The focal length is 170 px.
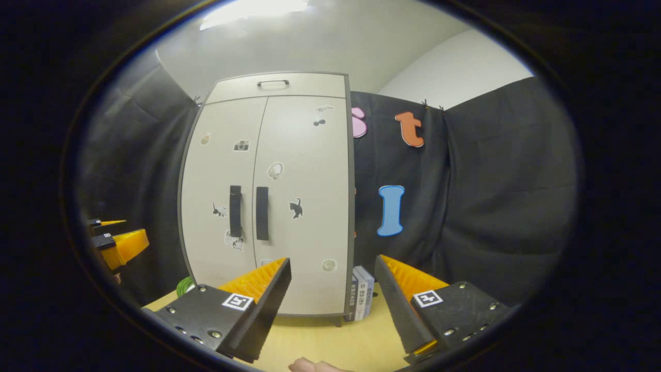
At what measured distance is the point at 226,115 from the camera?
1.310 ft

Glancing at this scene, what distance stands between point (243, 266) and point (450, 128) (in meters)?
1.308

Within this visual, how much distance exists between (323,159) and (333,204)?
0.136m

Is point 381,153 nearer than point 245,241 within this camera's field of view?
No

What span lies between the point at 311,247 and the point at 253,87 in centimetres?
61.8

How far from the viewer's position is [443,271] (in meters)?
0.767

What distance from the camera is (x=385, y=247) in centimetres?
84.6

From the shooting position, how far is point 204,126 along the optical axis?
1.271 feet

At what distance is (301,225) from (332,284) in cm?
22.6

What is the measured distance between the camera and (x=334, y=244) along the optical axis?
1.383 ft

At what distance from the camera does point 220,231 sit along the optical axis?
37.6cm

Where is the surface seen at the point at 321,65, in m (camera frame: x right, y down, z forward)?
(-0.122, -1.671, 1.415)

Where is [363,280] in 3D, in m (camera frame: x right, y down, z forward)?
(0.128, 0.422, 0.579)

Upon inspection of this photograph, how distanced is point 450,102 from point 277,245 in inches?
53.97

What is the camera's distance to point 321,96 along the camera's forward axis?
449 millimetres

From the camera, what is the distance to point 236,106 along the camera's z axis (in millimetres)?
405

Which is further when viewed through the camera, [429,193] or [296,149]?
[429,193]

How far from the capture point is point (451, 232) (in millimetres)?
785

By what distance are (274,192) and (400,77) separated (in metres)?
1.890

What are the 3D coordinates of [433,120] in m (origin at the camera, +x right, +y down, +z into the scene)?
(0.642, -0.505, 0.821)

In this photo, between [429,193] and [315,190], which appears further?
[429,193]
